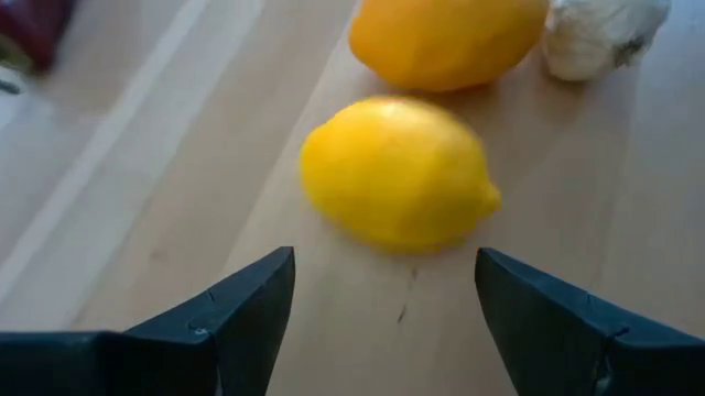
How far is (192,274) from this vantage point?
0.482 feet

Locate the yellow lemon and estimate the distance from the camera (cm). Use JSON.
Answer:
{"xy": [397, 171], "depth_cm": 11.3}

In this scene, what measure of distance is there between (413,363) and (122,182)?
150 mm

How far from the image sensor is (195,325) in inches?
2.41

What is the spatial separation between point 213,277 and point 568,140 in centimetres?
16.1

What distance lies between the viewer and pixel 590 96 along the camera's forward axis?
0.521ft

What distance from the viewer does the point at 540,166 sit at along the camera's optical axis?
0.150 metres

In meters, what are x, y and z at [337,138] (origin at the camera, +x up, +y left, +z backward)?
(0.022, 0.006, -0.122)

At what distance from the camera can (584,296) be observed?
7.3cm

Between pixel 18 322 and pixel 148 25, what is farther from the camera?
pixel 148 25

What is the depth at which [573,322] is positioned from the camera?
6.4 centimetres

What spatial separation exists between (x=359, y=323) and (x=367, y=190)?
53 millimetres

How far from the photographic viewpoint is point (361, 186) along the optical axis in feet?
0.388

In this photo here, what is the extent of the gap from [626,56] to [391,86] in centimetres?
9.4

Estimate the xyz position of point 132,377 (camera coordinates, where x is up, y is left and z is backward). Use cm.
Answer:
(-2.1, 2.7, -4.2)

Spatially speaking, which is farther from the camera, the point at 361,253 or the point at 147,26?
the point at 147,26

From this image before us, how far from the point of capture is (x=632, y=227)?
0.139 m

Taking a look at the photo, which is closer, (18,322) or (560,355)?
(560,355)
